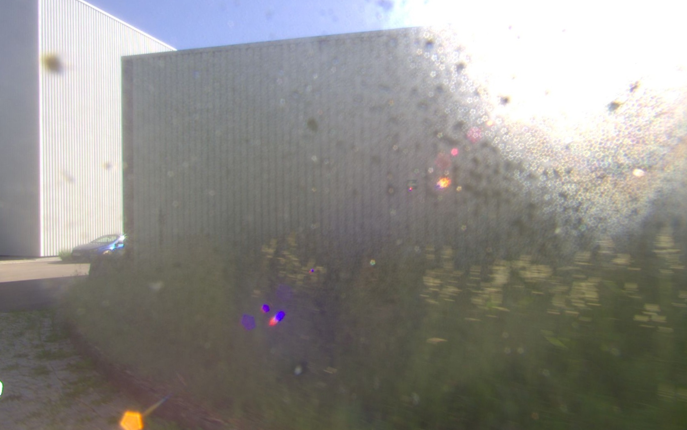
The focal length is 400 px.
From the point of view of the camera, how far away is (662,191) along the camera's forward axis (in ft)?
20.0

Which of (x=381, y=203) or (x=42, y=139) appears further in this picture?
(x=42, y=139)

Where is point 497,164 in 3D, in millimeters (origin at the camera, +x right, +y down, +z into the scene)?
(2725, -858, 7024)

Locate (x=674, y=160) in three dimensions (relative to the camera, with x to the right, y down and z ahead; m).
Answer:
(5.10, -0.80, 6.04)

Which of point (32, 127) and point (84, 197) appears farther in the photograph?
point (84, 197)

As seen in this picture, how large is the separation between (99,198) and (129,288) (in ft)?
73.0

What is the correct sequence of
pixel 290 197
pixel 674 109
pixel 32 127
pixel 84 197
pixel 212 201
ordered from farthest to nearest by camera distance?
pixel 84 197
pixel 32 127
pixel 212 201
pixel 290 197
pixel 674 109

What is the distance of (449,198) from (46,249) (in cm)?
2352

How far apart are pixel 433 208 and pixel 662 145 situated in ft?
12.0

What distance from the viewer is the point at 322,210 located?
8380 mm

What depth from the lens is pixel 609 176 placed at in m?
6.37

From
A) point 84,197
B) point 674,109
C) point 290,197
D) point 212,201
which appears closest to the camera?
point 674,109

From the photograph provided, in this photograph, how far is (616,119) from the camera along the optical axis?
6.34m

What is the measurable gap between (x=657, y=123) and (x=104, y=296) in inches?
365

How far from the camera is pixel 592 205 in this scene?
21.2ft

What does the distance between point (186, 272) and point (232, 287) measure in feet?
4.06

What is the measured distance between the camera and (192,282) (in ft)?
17.0

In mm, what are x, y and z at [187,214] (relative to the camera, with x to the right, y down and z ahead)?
(-3732, -6, 9773)

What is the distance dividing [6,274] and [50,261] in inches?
258

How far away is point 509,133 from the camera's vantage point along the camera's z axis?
6963 mm

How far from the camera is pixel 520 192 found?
271 inches

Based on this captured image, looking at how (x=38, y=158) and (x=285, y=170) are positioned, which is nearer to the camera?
(x=285, y=170)

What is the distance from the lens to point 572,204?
6.56 meters
